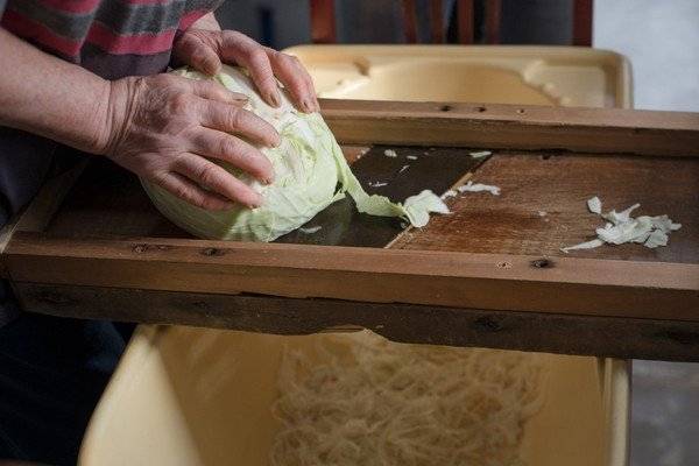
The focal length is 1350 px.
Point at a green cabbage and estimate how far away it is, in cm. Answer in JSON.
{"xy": [292, 181], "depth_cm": 134.9}
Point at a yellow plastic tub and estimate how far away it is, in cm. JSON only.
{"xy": [470, 73], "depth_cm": 176.6}
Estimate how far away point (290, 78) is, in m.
1.40
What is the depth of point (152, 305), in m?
1.33
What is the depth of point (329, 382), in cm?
156.4
